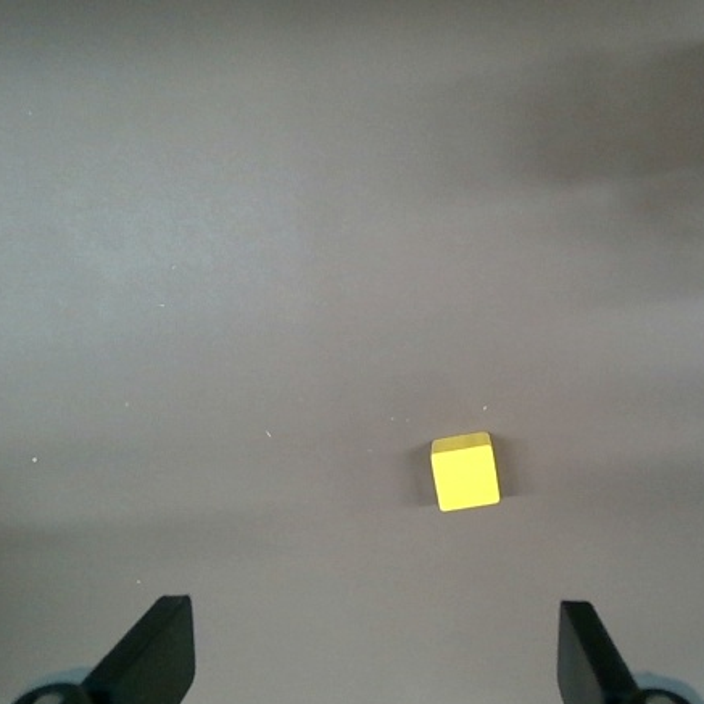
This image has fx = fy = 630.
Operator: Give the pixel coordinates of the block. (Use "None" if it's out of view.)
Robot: (463, 474)
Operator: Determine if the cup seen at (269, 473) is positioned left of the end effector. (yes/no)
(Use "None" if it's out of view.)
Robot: None
